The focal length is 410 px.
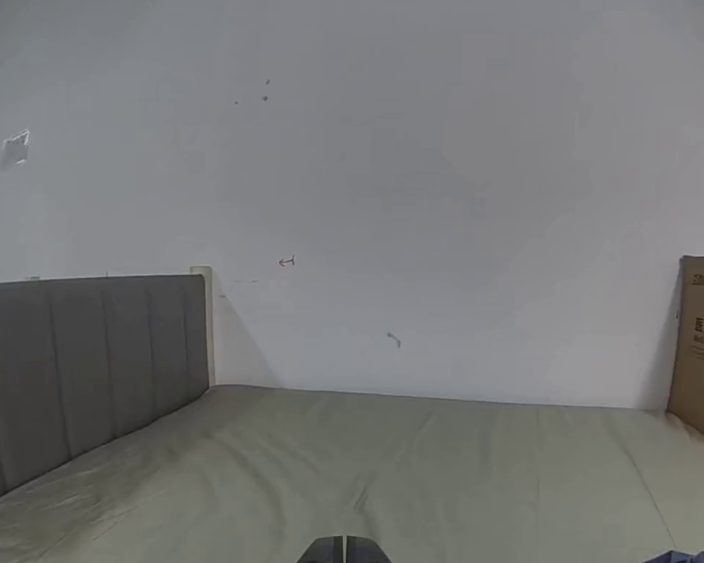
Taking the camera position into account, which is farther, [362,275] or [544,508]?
[362,275]

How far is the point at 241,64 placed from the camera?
4.293 ft

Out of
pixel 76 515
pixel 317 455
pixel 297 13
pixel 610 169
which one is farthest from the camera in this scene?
pixel 297 13

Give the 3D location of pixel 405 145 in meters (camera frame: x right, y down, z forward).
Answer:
(0.160, -0.414, 1.216)

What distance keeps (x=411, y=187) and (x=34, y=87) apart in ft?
6.05

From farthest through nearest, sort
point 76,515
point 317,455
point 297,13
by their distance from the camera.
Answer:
point 297,13 > point 317,455 > point 76,515

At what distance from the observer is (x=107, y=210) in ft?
4.60

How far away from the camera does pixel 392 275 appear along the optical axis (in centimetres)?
122.4

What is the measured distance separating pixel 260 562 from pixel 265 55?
1.44 metres

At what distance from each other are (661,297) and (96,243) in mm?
1980

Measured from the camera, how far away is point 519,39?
1147mm

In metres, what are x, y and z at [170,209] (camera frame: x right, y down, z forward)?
(-0.623, -0.268, 1.352)

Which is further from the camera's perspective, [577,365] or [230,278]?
[230,278]

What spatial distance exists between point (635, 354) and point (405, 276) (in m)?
0.77

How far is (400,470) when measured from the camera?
68.3cm

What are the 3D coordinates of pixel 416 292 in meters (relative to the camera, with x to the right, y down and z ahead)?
(0.190, 0.031, 1.211)

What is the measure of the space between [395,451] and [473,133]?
931mm

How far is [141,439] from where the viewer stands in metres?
0.78

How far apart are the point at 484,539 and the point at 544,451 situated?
0.38 m

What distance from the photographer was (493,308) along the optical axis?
1171mm

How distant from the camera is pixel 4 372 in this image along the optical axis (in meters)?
0.52

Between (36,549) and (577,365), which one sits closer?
(36,549)

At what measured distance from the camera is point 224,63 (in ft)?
4.33
